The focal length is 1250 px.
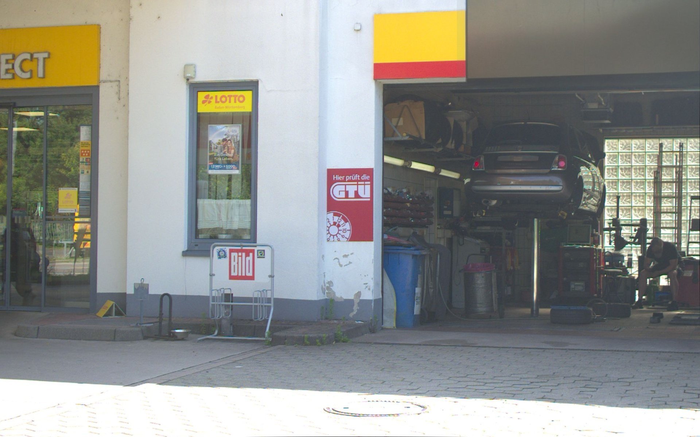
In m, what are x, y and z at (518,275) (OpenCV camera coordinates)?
(2.97, 1.07, 21.68)

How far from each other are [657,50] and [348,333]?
4.81 m

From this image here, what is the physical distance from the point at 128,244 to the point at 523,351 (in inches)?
225

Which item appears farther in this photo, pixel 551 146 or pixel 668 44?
pixel 551 146

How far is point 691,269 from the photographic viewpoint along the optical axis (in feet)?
68.4

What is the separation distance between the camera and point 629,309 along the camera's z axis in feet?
61.2

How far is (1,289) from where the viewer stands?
65.3 feet

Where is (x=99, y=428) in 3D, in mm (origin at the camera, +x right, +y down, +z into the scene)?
(-1743, 1495, 8768)

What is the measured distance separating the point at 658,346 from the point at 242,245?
17.1 feet

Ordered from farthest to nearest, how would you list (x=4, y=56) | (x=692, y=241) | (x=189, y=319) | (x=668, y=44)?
1. (x=692, y=241)
2. (x=4, y=56)
3. (x=189, y=319)
4. (x=668, y=44)

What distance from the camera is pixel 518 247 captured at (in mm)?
21910

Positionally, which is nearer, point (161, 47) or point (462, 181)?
point (161, 47)

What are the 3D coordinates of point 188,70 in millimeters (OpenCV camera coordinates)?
(-2033, -1819, 15920)

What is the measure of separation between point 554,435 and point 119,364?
5484mm

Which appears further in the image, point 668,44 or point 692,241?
point 692,241

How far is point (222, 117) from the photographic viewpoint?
1622 centimetres

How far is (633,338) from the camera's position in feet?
49.5

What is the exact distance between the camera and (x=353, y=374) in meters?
11.5

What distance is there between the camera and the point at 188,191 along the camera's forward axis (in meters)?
15.9

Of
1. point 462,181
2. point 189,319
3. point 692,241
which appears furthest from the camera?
point 692,241

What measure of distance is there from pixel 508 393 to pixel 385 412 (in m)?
1.65

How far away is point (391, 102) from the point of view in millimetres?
15574

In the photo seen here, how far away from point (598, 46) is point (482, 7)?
1.49 m
